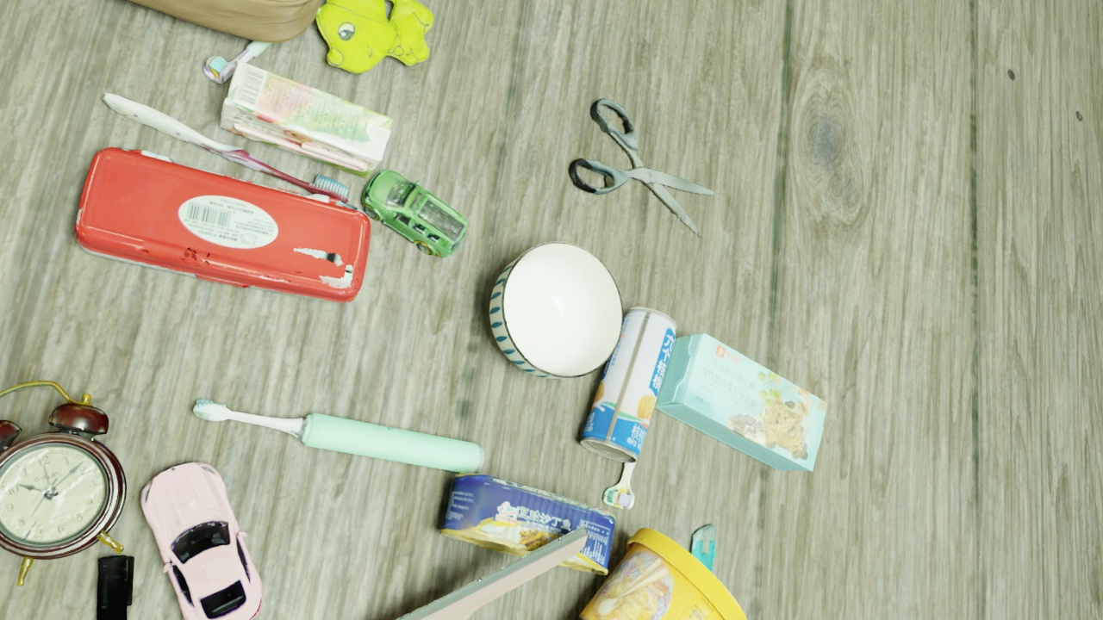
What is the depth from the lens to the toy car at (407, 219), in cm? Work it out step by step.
Opposite edges: (367, 182), (459, 244)
Real span parallel to the image plane ≈ 9.3 cm
Apparent span = √((459 − 367)² + (244 − 182)²) = 111 px
Focal length ≈ 790 px
Depth = focal length × real span ÷ apparent span = 790 × 9.3 ÷ 111 = 66.2 cm
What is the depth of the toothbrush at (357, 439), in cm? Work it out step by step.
Opposite edges: (192, 409), (483, 459)
Real span parallel to the image plane ≈ 22.7 cm
Apparent span = √((483 − 192)² + (459 − 409)²) = 295 px
Depth = focal length × real span ÷ apparent span = 790 × 22.7 ÷ 295 = 60.8 cm
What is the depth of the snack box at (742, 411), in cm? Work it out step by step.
Opposite edges: (667, 364), (820, 441)
Real span parallel to the image plane ≈ 16.7 cm
Apparent span = √((820 − 667)² + (441 − 364)²) = 171 px
Depth = focal length × real span ÷ apparent span = 790 × 16.7 ÷ 171 = 77.2 cm
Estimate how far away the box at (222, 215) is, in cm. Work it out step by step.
Opposite edges: (80, 195), (366, 262)
Real span parallel to the image plane ≈ 22.0 cm
Apparent span = √((366 − 80)² + (262 − 195)²) = 294 px
Depth = focal length × real span ÷ apparent span = 790 × 22.0 ÷ 294 = 59.1 cm
